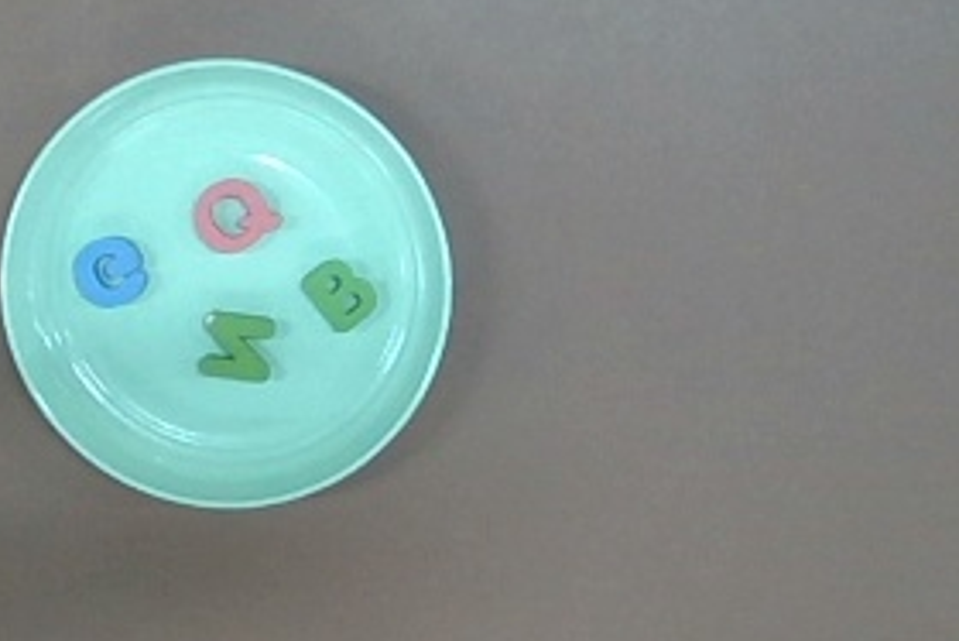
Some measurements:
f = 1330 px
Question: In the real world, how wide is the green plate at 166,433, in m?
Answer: Approximately 0.198 meters.

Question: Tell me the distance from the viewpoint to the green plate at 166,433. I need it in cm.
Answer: Approximately 61.0 centimeters.

